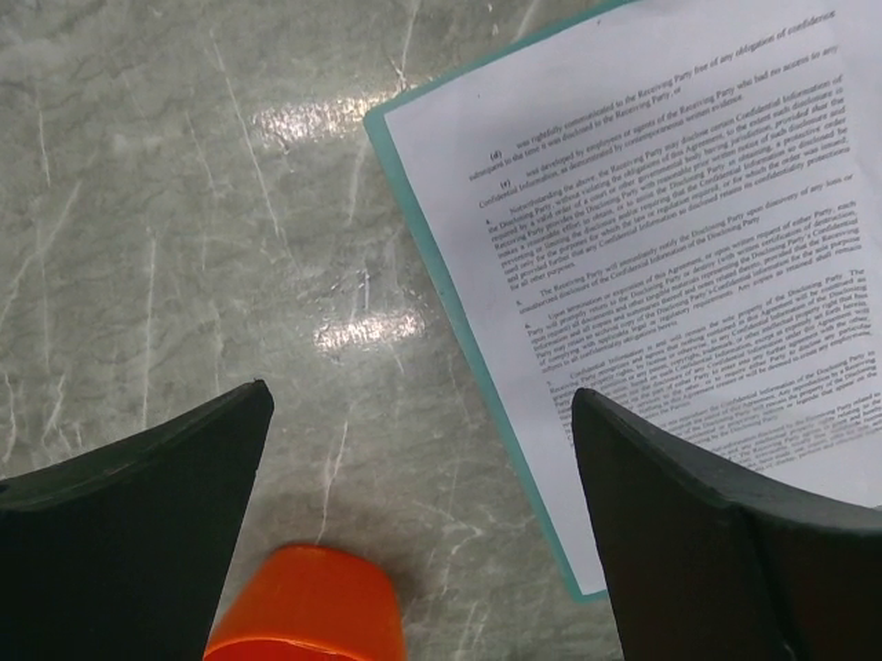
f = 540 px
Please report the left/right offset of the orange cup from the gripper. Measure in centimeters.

5.4 centimeters to the left

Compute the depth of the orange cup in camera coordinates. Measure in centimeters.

26.6 centimeters

